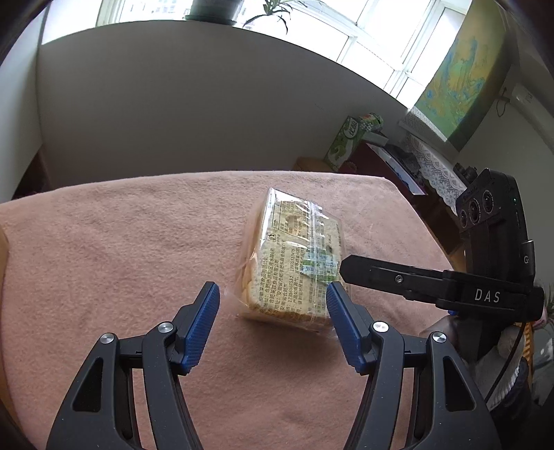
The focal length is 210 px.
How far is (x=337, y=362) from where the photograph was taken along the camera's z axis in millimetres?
141

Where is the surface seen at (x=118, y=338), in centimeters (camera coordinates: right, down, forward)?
(-10.2, 7.1, 10.0)

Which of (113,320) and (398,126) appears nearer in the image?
(113,320)

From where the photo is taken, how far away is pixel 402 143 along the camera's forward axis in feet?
3.24

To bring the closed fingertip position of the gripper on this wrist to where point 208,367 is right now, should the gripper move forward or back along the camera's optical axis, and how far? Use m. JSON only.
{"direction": "back", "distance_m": 0.018}

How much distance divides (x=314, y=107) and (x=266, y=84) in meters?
0.21

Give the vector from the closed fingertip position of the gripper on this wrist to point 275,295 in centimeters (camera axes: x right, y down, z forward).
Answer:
(0.2, 0.5, -0.5)

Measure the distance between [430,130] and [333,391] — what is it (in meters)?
1.54

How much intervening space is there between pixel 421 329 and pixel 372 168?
0.67 metres

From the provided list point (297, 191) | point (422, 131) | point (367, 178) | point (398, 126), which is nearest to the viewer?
point (297, 191)

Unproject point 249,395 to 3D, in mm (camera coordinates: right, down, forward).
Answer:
(-16, 108, 108)

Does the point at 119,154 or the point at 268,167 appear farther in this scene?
the point at 268,167

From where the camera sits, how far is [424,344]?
62 millimetres

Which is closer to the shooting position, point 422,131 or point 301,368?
point 301,368

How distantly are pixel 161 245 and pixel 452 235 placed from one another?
1.58 metres

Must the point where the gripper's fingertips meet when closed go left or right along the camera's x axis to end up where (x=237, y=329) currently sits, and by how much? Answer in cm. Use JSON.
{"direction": "left", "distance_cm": 2.5}

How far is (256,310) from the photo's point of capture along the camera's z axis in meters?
0.13

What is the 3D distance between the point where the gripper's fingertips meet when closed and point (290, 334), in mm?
49

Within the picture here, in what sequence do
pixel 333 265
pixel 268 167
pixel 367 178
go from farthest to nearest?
pixel 268 167 > pixel 367 178 > pixel 333 265

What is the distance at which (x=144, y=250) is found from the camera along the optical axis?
5.74 inches

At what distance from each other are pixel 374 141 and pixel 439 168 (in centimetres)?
46.6

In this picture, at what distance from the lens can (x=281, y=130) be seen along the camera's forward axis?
0.70 m

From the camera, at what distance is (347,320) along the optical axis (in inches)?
3.20

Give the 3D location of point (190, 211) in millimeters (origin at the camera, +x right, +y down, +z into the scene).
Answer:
(-76, -17, 186)

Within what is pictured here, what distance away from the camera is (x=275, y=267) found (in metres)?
0.13

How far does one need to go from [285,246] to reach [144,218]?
0.12 m

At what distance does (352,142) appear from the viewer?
2.501 ft
